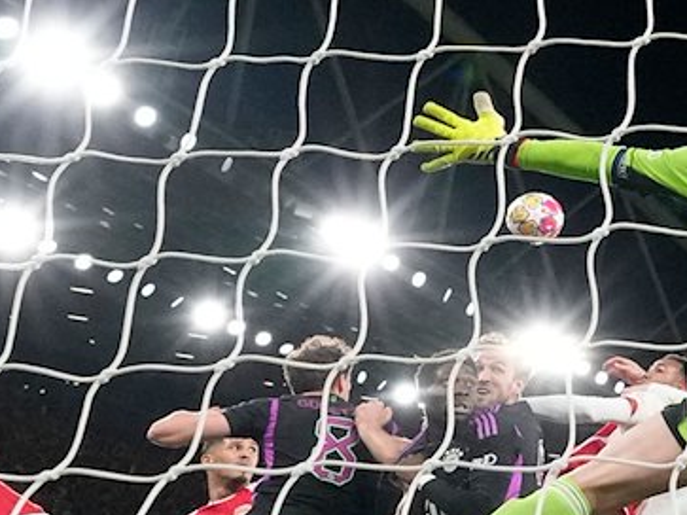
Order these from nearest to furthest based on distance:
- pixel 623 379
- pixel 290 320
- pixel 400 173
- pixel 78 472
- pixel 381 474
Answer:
pixel 78 472 < pixel 381 474 < pixel 623 379 < pixel 400 173 < pixel 290 320

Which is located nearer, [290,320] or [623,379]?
[623,379]

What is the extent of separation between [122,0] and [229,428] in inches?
243

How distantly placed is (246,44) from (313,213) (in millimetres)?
2495

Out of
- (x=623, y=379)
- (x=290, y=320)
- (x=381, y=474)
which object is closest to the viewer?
(x=381, y=474)

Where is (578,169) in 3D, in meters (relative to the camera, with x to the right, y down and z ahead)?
(0.55, -0.21, 3.07)

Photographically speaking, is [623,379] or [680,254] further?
[680,254]

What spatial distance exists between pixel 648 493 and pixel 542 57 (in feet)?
25.1

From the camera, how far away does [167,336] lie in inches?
568

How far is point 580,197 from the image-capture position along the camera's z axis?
484 inches

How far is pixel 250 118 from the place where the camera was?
1060 centimetres

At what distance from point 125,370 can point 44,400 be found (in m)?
13.2

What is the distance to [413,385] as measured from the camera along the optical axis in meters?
11.0

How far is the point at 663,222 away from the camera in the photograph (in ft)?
40.2

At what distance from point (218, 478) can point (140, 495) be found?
10.8 metres

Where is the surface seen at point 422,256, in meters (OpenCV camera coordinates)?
(0.77, -0.01, 12.62)

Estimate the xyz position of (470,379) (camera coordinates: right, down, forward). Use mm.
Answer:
(433, 416, 4435)

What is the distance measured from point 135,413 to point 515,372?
38.9 feet

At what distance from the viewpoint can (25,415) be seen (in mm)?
14892

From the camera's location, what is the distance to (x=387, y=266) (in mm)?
12621

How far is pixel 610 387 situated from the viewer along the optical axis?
43.3ft

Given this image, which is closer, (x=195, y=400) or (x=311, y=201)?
(x=311, y=201)

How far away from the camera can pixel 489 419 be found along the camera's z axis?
4232mm
